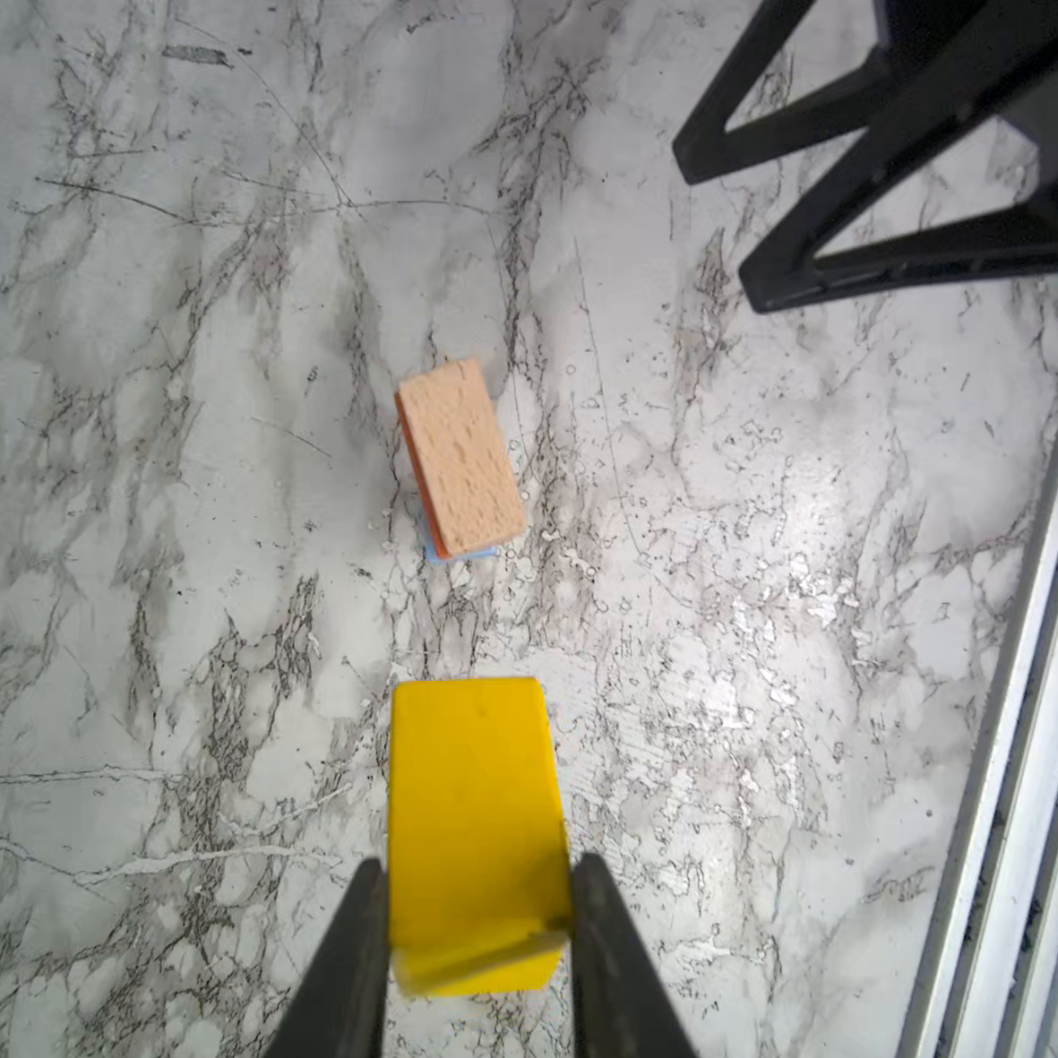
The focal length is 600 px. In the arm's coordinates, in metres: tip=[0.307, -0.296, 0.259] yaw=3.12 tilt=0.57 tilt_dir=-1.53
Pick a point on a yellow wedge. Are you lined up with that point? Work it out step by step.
Yellow wedge: at (469, 791)
Where the gripper would land: (460, 900)
Gap right in the image ≈ 0.002 m
Gap up in the image ≈ 0.013 m
Image right, in the arm's axes = (cos(yaw), sin(yaw)) = (cos(3.12), sin(3.12)) = (-1.000, 0.022)
Image up, in the arm's axes = (-sin(yaw), cos(yaw)) = (-0.022, -1.000)
Move = gap right × image right + gap up × image up = 0.002 × (-1.000, 0.022) + 0.013 × (-0.022, -1.000) = (-0.002, -0.013) m
New position = tip + move = (0.307, -0.296) + (-0.002, -0.013) = (0.305, -0.309) m
Distance to move = √((-0.002)² + (-0.013)²) = 0.013 m
Lined up (within 0.02 m)? 0.013 < 0.02, so yes
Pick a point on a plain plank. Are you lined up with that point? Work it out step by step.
Plain plank: at (460, 455)
Where the gripper would land: (460, 900)
Gap right in the image ≈ -0.003 m
Gap up in the image ≈ 0.092 m
Image right, in the arm's axes = (cos(yaw), sin(yaw)) = (cos(3.12), sin(3.12)) = (-1.000, 0.022)
Image up, in the arm's axes = (-sin(yaw), cos(yaw)) = (-0.022, -1.000)
Move = gap right × image right + gap up × image up = -0.003 × (-1.000, 0.022) + 0.092 × (-0.022, -1.000) = (0.001, -0.092) m
New position = tip + move = (0.307, -0.296) + (0.001, -0.092) = (0.308, -0.388) m
Distance to move = √(0.001² + (-0.092)²) = 0.092 m
Lined up (within 0.02 m)? 0.092 ≥ 0.02, so no
